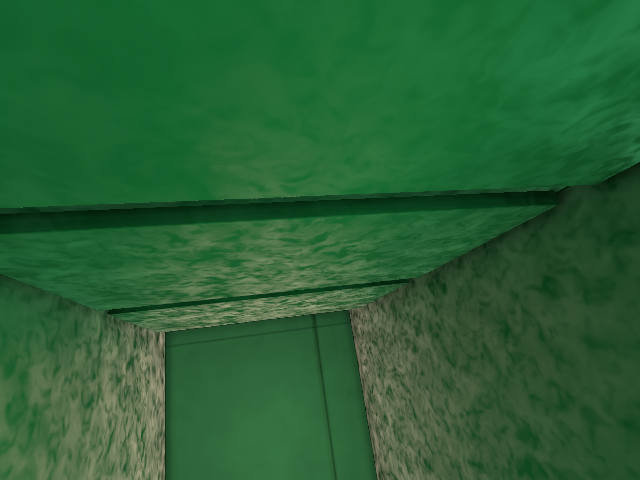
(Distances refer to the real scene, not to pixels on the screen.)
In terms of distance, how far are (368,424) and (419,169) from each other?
4.008 feet

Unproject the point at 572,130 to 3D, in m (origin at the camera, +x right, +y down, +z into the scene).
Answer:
(0.203, -0.088, 0.275)

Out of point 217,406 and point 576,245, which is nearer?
point 576,245

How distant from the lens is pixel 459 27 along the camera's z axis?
0.167 meters

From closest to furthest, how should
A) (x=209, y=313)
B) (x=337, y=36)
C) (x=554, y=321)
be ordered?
(x=337, y=36) → (x=554, y=321) → (x=209, y=313)

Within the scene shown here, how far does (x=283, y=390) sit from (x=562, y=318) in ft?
3.323

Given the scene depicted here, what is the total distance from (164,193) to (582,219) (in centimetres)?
48.0

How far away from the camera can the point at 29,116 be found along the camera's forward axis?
0.181 meters

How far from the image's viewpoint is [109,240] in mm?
349

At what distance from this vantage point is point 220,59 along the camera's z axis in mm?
165

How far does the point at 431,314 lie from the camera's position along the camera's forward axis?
0.789 m

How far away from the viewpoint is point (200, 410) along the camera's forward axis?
3.861 feet

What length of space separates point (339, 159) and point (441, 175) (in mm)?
110

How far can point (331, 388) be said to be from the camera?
4.213 ft

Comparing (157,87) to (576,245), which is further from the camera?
(576,245)

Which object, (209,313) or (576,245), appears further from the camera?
(209,313)

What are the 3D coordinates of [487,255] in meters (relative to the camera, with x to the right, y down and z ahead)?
(0.293, 0.027, 0.598)

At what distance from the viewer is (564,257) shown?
0.456m

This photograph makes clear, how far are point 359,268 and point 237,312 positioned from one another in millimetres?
436

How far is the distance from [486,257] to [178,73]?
574mm

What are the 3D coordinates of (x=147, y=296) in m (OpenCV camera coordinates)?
(-0.303, 0.099, 0.601)

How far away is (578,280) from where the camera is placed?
440mm

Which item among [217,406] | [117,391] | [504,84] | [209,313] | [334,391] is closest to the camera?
[504,84]
